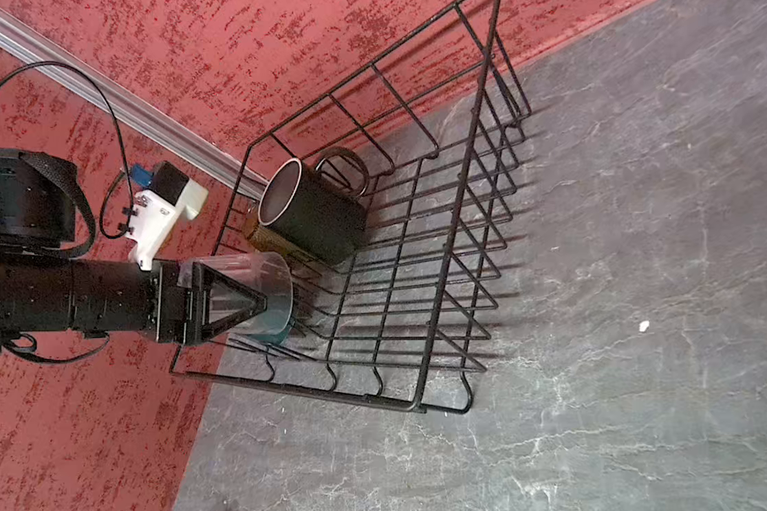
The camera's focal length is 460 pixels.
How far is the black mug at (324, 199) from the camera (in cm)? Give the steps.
True size ≈ 11.4 cm
Edges: (276, 171), (365, 223)
Size in the image = √((365 - 276)² + (223 - 171)²) = 103 px
Depth = focal length × true size / size in the image = 460 × 11.4 / 103 = 50.9 cm
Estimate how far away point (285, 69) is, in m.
0.616
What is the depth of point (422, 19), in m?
0.502
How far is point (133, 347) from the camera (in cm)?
75.1
